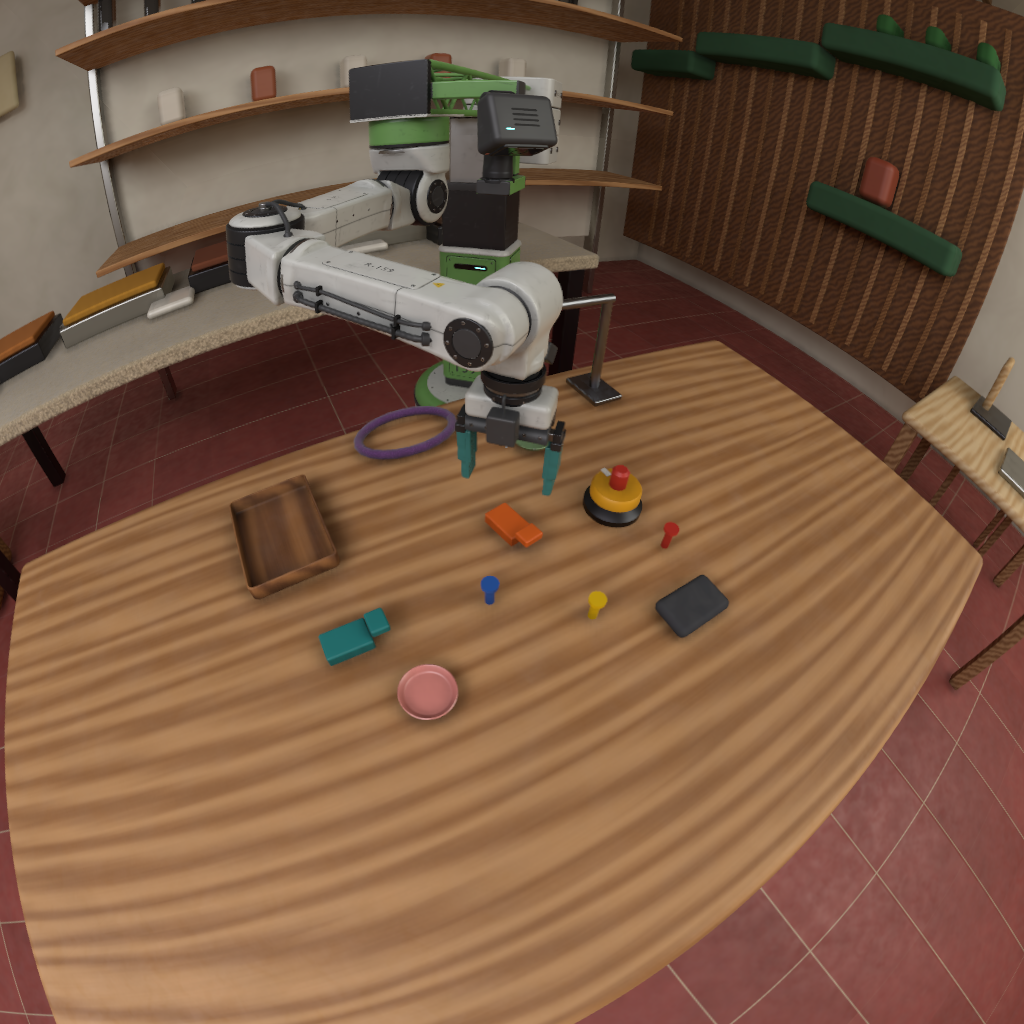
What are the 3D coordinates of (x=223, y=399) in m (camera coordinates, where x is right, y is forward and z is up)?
(-1.570, 2.247, 0.612)

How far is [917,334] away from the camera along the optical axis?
1.848 m

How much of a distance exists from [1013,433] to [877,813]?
1.694 metres

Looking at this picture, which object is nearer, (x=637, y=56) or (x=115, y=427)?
(x=115, y=427)

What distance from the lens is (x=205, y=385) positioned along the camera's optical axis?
7.722 feet

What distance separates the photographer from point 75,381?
981mm

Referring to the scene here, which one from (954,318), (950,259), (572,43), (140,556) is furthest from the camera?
(572,43)

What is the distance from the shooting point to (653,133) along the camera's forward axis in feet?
9.075

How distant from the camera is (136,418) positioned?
2.140 meters

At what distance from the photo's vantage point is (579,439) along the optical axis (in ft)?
2.685

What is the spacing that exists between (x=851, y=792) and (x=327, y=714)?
1.491 meters

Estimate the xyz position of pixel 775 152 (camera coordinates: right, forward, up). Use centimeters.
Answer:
(162.5, 206.7, 221.8)

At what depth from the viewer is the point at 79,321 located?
113.4 cm

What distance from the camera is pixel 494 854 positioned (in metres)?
0.382

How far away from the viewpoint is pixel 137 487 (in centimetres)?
176.7

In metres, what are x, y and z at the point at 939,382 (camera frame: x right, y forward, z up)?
(2.336, 1.827, 0.708)

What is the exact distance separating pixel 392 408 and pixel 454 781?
1.985 metres

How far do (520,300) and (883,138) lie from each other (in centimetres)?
289.3

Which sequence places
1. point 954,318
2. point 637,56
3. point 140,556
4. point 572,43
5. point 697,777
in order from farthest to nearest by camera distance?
point 637,56 → point 572,43 → point 954,318 → point 140,556 → point 697,777

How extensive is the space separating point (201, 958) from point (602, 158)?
12.391ft

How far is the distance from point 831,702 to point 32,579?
4.093 ft

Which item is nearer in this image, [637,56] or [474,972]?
[474,972]

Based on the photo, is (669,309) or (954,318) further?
(669,309)
